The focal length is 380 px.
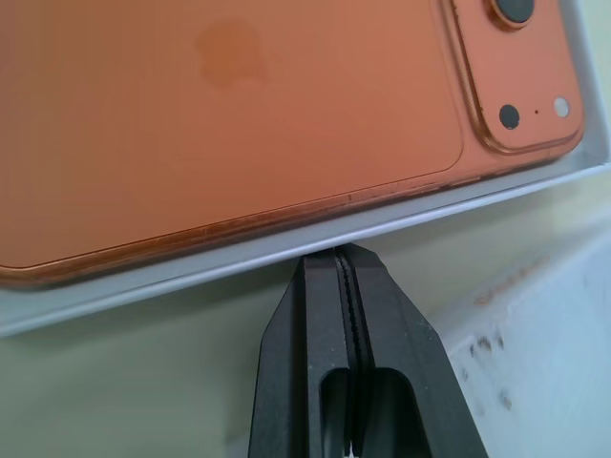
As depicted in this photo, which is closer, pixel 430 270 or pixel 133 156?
pixel 133 156

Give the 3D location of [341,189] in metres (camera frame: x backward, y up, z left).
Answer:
(-0.087, 0.009, -0.009)

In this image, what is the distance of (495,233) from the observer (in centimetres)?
11.7

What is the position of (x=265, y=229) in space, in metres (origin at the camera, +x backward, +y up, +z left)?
(-0.083, 0.000, 0.008)

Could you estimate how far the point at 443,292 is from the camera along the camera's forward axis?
108 mm

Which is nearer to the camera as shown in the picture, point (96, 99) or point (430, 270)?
point (96, 99)

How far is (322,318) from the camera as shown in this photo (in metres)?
0.065

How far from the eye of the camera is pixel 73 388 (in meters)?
0.086

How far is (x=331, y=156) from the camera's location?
0.087 m

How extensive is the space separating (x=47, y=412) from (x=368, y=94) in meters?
0.104

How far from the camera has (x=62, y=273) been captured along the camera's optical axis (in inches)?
2.87

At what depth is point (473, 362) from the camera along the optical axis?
0.305 ft

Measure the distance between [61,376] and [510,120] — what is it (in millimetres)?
131

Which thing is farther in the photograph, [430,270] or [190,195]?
[430,270]

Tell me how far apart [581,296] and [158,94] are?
0.431 feet

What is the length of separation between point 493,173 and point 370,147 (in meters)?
0.039

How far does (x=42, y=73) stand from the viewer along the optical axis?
7.4 centimetres

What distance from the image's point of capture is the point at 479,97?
102mm

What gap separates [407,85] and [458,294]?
0.198 ft

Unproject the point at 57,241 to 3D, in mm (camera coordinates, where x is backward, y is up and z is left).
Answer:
(-73, -3, 47)
